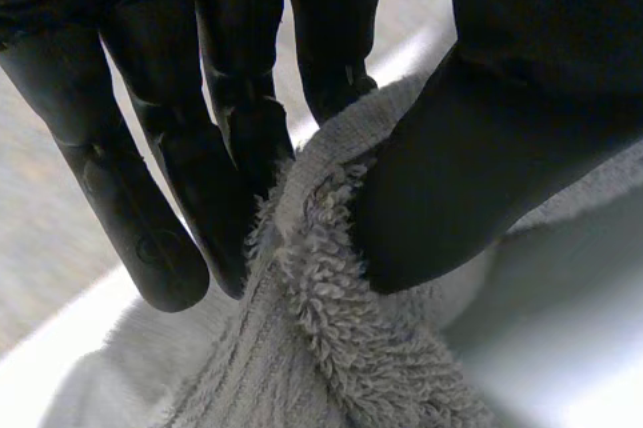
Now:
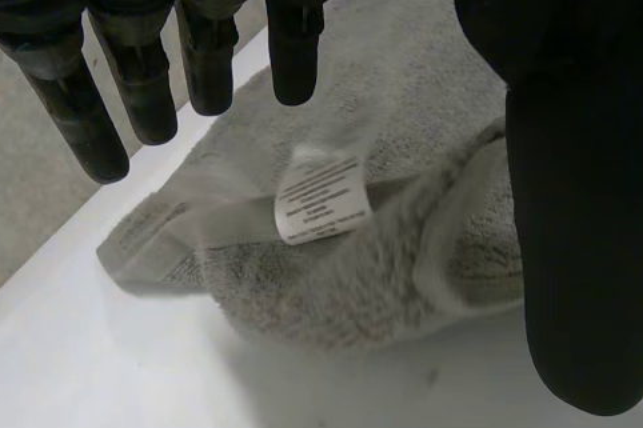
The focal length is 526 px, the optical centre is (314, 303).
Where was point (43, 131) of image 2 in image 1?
[75, 210]
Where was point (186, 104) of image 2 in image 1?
hidden
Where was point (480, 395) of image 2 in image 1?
out of view
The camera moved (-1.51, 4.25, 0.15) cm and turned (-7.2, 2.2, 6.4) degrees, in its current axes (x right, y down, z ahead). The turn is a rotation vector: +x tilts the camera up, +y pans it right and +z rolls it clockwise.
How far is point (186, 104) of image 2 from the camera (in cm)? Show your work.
Match in image 1: hidden, so can't triangulate
Depth by eye ~ 64.1 cm
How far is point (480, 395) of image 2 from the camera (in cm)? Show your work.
Match in image 1: out of view, so can't triangulate
Depth by eye ~ 13.6 cm
